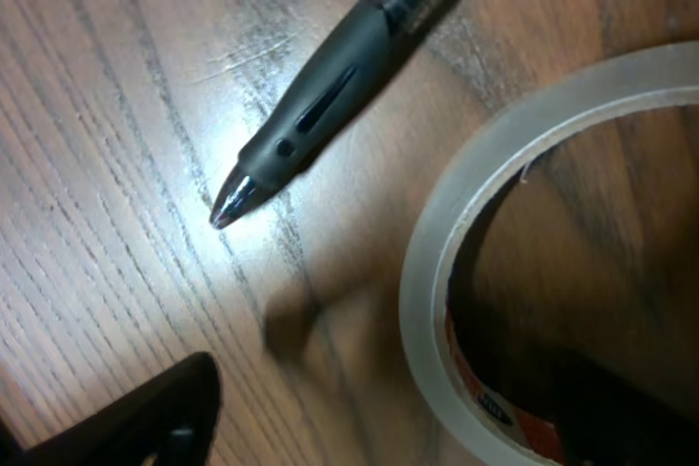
**tool tip to the black pen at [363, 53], distance please**
About 69 millimetres

